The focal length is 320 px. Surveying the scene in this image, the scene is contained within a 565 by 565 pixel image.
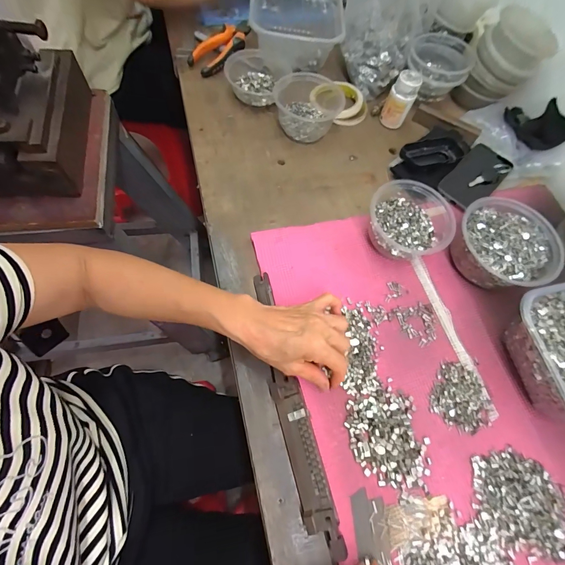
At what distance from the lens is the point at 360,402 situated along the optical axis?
0.375m

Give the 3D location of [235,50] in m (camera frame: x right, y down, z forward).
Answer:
(-0.086, -0.426, 0.578)

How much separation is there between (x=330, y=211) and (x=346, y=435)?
1.066 feet

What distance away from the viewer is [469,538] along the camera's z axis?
33.1cm

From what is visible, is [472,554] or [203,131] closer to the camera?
[472,554]

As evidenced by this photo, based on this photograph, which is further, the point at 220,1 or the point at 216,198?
the point at 220,1

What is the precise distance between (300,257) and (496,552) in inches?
15.26

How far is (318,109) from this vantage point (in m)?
0.565

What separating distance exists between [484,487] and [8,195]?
2.446 feet

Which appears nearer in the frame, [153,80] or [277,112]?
[277,112]

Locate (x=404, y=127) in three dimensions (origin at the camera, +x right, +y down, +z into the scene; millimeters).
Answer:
(230, -291, 594)

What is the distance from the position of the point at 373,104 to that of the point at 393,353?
0.487m

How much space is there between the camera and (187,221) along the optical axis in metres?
1.002

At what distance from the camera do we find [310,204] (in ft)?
1.665

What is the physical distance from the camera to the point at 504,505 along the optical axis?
0.342 m

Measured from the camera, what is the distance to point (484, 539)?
1.086ft

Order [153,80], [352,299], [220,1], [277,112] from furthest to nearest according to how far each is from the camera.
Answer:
1. [153,80]
2. [220,1]
3. [277,112]
4. [352,299]

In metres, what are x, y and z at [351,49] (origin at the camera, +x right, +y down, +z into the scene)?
(0.128, -0.432, 0.587)

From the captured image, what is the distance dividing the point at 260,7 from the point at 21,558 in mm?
903

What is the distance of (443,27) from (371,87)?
18.6cm

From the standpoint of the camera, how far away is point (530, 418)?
394 mm

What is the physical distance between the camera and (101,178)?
51.9cm

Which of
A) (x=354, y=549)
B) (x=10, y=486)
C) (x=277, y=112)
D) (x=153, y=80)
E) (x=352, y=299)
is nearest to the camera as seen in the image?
(x=10, y=486)
